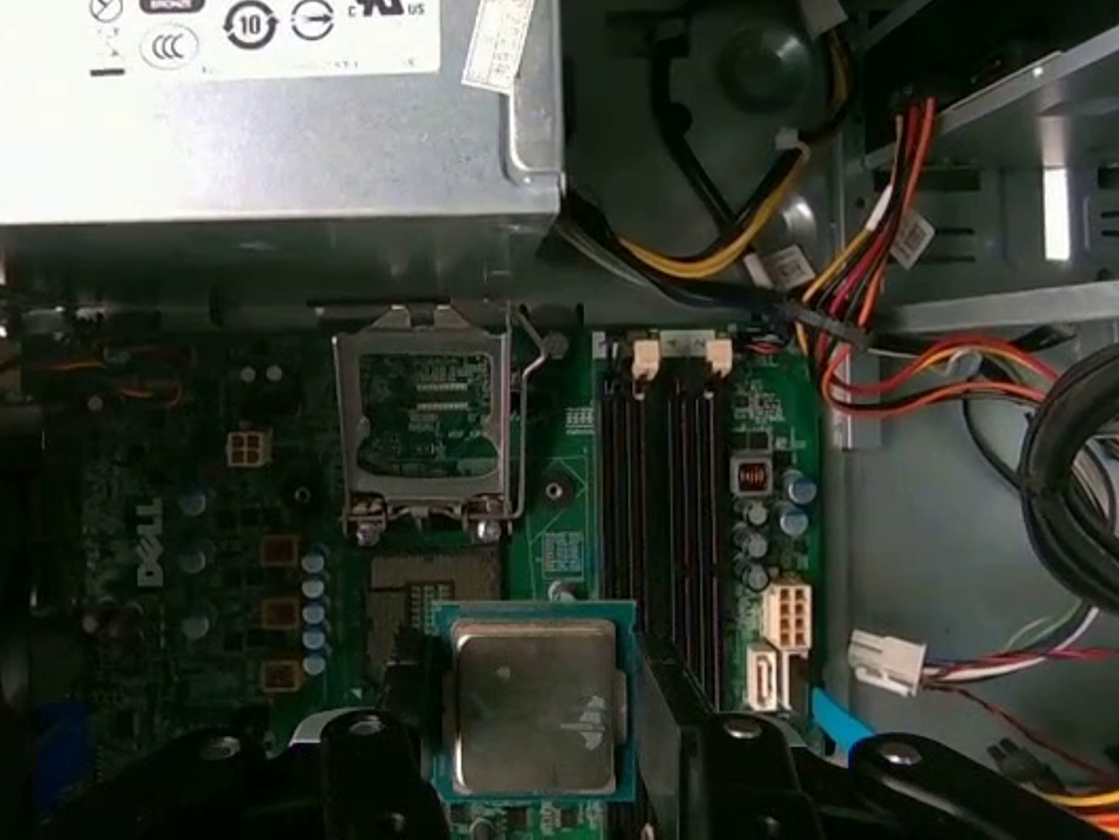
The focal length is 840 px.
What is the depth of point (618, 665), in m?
0.15
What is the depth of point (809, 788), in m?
0.11
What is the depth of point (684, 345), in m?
0.25
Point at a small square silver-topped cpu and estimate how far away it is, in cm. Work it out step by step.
Location: (540, 690)
Edges: (537, 623), (537, 792)
Size in pixels = 792 - 623 = 169 px
Actual size: about 3.2 cm
Depth = focal length * actual size / size in pixels = 840 * 3.2 / 169 = 15.9 cm
